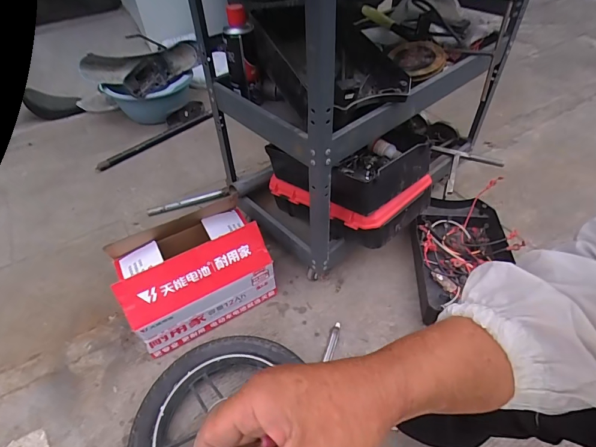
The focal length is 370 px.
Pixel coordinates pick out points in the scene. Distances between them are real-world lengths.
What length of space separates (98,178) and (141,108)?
1.060 ft

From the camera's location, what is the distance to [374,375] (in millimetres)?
221

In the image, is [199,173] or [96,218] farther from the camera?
[199,173]

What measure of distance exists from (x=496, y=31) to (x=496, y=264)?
2.674 feet

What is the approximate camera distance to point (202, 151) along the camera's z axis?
1.355 m

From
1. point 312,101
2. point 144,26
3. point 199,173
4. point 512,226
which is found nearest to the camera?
point 312,101

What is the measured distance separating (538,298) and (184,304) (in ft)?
2.216

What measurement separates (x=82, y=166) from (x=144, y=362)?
947 mm

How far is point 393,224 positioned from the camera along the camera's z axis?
81.0 cm

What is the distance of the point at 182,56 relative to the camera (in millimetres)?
1439

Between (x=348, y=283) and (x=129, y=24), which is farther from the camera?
(x=129, y=24)

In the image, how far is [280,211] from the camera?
1.014m

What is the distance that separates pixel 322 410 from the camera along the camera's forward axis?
20.5 cm

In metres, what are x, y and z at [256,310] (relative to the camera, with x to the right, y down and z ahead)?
(-0.104, 0.217, 0.914)

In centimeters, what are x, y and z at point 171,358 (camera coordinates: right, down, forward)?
(-28.8, 30.7, 83.6)

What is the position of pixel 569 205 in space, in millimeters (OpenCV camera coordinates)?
(813, -53, 1098)

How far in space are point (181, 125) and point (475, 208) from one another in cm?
110.7

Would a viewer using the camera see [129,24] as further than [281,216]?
Yes

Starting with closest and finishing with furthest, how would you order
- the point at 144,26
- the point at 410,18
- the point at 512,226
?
1. the point at 410,18
2. the point at 512,226
3. the point at 144,26

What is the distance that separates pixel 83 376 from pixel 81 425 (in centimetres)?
10.6

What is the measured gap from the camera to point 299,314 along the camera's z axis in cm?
90.0

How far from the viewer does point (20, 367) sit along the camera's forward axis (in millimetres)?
843

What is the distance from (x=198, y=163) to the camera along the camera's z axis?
1.326 metres
